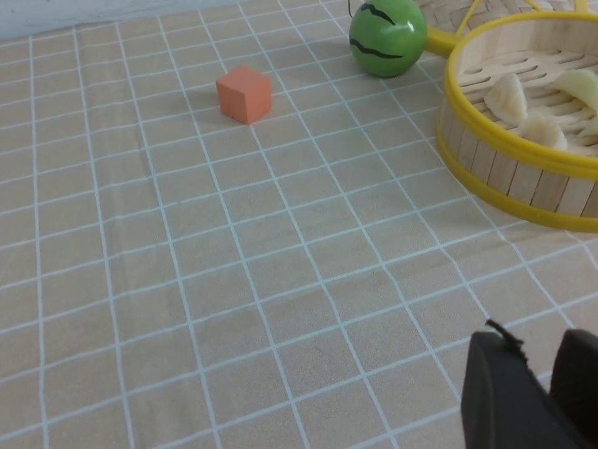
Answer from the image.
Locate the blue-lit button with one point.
Not in view.
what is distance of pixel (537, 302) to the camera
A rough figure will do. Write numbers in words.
Thirty-eight centimetres.
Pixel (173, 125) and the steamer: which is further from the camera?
Pixel (173, 125).
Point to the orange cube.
(245, 93)
